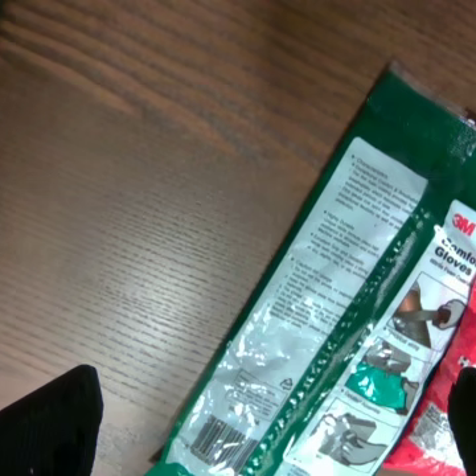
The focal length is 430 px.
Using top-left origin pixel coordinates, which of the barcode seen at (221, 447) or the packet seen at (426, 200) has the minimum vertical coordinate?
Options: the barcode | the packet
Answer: the packet
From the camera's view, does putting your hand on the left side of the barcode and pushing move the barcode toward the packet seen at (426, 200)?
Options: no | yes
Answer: yes
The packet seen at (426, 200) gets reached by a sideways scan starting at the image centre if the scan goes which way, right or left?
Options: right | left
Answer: right
